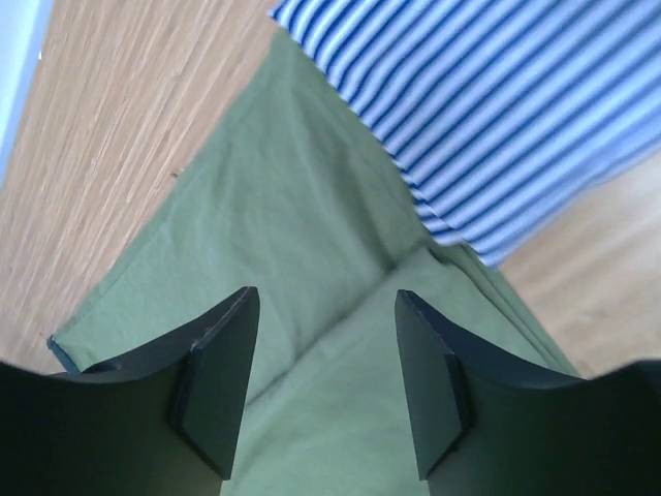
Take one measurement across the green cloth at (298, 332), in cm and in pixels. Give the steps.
Real size ≈ 27.8 cm
Endpoints: (173, 191), (414, 463)
Apparent size = √((414 - 173)² + (463 - 191)²) = 363 px
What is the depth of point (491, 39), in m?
0.168
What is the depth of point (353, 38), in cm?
19.1
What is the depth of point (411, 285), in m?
0.255
